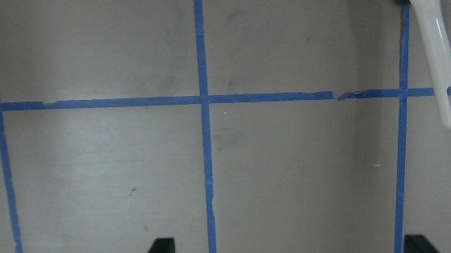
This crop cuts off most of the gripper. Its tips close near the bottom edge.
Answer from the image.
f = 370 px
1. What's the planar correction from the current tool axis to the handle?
17.6 centimetres right, 5.8 centimetres up
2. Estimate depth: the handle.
37.5 centimetres
